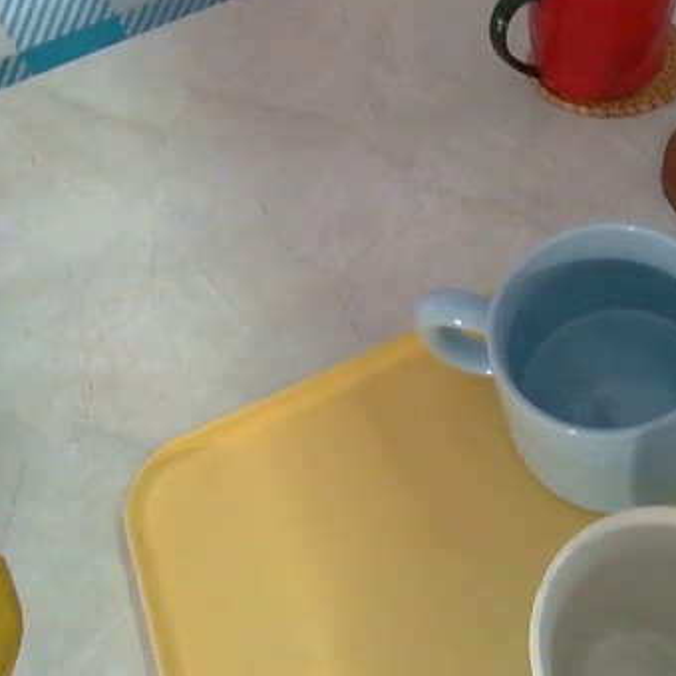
Give the horizontal direction the blue cup has to move in to be centred in the image.
=> left
What's the sideways direction that gets the gripper in line with the yellow tray at (x=342, y=543)?
=> left
To be placed on the yellow tray at (x=342, y=543), does the blue cup have to go down or up in the frame?
=> down
